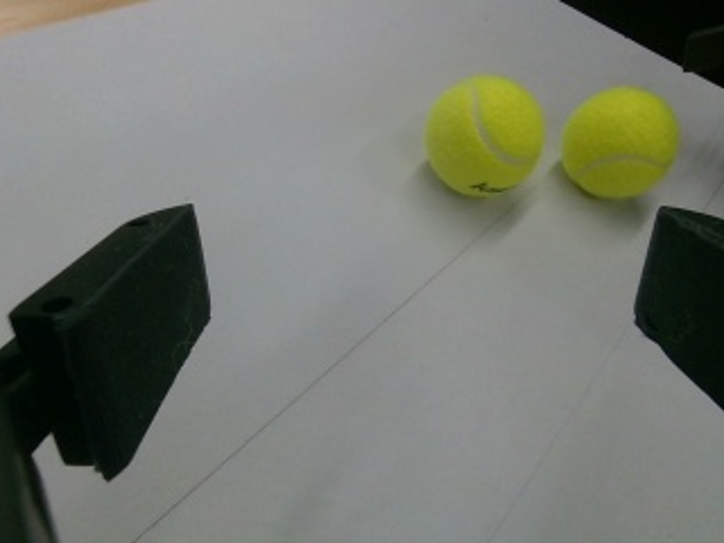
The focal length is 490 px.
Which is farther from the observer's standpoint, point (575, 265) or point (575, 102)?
point (575, 102)

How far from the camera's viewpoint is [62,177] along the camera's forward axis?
0.26m

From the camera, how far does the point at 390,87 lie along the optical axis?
0.35 meters

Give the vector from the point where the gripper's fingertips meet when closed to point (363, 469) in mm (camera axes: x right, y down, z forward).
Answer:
(-11, 82, 84)

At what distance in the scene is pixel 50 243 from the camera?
9.11 inches

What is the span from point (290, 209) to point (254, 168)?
0.04 metres

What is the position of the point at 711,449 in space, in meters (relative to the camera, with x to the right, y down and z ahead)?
(0.163, 0.083, 0.218)

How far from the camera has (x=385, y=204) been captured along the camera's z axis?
0.28m

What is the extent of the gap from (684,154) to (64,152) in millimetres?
414

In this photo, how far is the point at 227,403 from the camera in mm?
200

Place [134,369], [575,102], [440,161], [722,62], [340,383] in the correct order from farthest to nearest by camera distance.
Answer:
[575,102], [722,62], [440,161], [340,383], [134,369]

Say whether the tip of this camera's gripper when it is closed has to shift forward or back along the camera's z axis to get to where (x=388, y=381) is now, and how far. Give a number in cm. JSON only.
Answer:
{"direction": "forward", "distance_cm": 10.8}

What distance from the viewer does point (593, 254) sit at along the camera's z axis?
28.3cm

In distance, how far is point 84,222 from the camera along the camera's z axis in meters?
0.24

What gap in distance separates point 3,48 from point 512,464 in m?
0.37

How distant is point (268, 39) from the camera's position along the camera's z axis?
36.2 cm

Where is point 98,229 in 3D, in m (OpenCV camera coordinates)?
(-0.124, -0.020, 0.240)

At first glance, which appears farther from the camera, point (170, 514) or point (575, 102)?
point (575, 102)

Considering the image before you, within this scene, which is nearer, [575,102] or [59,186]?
[59,186]

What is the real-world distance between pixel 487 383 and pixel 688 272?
6.00 inches

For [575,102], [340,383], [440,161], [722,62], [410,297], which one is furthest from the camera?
[575,102]

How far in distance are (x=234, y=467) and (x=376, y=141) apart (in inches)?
8.20

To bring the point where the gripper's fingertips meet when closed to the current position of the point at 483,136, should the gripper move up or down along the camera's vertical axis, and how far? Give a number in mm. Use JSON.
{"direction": "up", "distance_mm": 64}

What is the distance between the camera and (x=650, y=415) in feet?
0.73

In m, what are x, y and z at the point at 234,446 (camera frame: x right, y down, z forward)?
(-0.048, 0.067, 0.190)

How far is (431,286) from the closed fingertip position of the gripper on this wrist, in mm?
145

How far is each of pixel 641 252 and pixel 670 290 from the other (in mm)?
239
